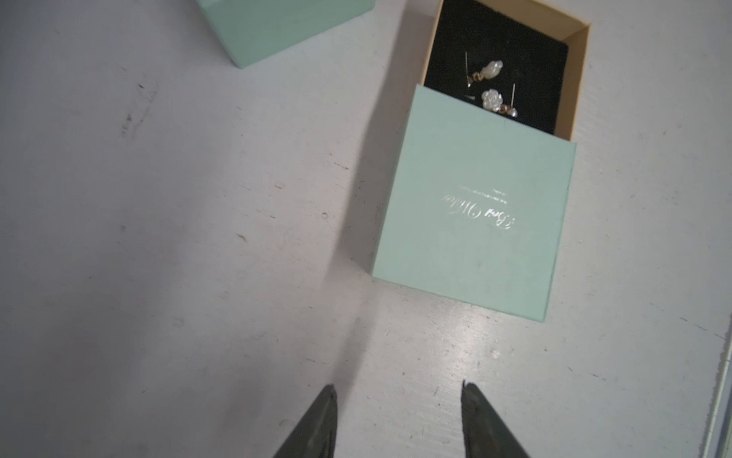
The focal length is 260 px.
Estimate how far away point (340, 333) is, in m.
0.145
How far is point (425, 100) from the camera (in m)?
0.126
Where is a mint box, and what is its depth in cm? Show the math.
Position in the image: (474, 218)
Edge pixels: (405, 129), (571, 169)
Size in the image = sqrt((571 - 405)^2 + (169 - 129)^2) = 171 px
True size: about 9.1 cm
Depth = focal length * true size / size in the image = 260 * 9.1 / 171 = 13.8 cm
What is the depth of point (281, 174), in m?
0.144
